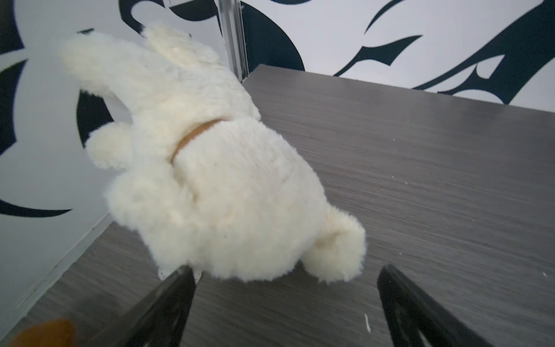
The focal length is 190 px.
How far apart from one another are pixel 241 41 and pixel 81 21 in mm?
281

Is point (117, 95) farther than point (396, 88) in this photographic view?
No

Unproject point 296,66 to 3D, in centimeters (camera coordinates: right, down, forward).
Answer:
(3.2, -21.0, 43.1)

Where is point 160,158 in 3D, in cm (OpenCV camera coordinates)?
(-8.8, -0.6, 14.1)

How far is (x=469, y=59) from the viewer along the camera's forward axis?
13.24 inches

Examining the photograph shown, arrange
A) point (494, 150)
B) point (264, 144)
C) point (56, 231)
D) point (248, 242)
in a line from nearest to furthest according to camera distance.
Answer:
point (248, 242) < point (264, 144) < point (56, 231) < point (494, 150)

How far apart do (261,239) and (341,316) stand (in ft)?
0.331

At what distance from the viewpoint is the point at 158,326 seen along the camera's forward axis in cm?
7.8

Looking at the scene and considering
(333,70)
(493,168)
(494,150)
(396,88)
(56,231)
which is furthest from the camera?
(333,70)

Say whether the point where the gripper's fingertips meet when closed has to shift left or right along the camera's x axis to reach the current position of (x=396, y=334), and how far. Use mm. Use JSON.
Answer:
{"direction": "right", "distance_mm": 50}

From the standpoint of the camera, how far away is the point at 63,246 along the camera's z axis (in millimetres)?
215

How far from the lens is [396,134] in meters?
0.285

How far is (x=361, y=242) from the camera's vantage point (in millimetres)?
163

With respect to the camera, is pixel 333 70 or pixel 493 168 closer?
pixel 493 168

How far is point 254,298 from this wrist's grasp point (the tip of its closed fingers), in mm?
76

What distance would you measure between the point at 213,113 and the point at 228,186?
7.5cm

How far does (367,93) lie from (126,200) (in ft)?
1.262

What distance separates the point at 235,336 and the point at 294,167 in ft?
0.397

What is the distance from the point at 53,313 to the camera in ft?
0.477

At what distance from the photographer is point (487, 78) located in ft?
1.131

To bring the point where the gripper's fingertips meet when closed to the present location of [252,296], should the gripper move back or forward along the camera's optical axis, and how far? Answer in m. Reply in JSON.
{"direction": "forward", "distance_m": 0.058}

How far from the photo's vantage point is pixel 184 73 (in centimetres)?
15.6

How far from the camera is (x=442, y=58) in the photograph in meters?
0.347

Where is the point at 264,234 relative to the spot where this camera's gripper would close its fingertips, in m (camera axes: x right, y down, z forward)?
(-0.009, -0.019, 0.003)

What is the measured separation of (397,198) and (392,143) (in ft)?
0.297

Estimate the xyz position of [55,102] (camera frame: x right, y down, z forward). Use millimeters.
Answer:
(-221, -59, 189)

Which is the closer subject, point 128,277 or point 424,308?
point 424,308
